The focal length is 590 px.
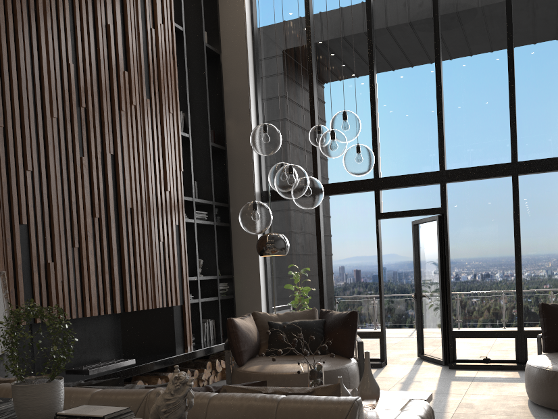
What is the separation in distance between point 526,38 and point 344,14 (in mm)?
2385

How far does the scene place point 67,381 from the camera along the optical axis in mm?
5108

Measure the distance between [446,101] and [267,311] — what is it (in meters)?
3.71

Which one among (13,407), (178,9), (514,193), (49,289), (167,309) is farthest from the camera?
(178,9)

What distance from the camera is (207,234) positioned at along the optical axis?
325 inches

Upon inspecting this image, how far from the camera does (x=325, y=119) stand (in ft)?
27.8

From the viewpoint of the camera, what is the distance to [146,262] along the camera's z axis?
6.44 m

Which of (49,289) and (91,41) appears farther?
(91,41)

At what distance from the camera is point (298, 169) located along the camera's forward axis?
4064 mm

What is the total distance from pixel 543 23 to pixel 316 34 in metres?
2.90

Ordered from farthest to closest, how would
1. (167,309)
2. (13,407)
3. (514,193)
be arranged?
(514,193), (167,309), (13,407)

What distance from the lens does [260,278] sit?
840cm

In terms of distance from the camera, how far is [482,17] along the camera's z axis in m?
7.74

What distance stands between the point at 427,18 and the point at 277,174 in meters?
4.88

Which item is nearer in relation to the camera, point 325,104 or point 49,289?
point 49,289

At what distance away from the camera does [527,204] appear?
731 cm

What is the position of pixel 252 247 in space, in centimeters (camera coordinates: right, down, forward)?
(-37, 55, 848)

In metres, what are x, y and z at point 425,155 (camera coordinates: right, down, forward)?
(1.91, -0.69, 7.87)

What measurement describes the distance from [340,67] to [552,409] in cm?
526

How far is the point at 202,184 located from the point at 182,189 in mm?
1081

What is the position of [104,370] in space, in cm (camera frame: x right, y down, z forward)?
(-173, 157, 568)

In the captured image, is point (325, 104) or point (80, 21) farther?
point (325, 104)

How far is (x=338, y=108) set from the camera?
8.41 metres
